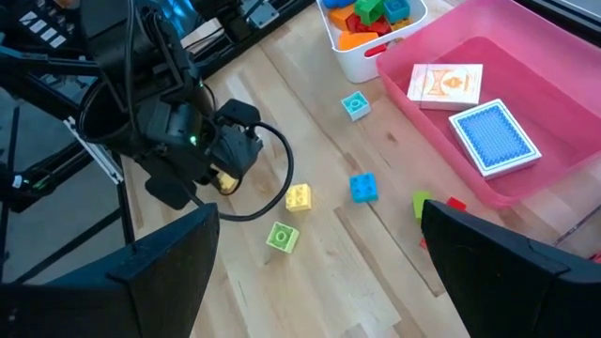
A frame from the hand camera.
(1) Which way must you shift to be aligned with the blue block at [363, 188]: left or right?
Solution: Right.
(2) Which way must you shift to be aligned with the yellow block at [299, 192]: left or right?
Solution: Left.
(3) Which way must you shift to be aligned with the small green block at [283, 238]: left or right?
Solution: Left.
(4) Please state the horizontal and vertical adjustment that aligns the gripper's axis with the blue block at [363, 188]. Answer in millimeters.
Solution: Right: 74 millimeters, down: 113 millimeters.
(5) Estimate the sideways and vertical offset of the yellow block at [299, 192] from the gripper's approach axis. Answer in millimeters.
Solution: Left: 11 millimeters, down: 131 millimeters.
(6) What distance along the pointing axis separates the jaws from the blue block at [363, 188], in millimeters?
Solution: 272 millimeters.
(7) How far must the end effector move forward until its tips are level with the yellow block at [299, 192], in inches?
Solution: 11.8 inches.
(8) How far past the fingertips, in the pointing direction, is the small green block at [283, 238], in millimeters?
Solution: 263 millimeters.
